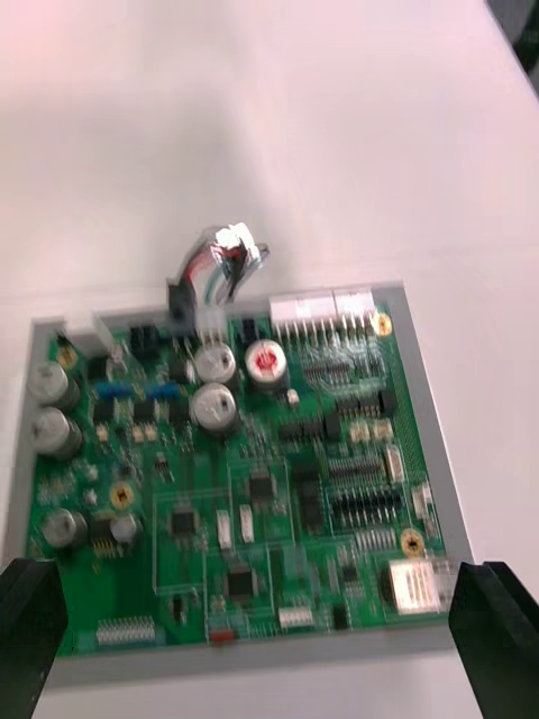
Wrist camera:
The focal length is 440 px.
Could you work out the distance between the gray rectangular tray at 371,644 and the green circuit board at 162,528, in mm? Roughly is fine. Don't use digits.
Ninety-four millimetres.
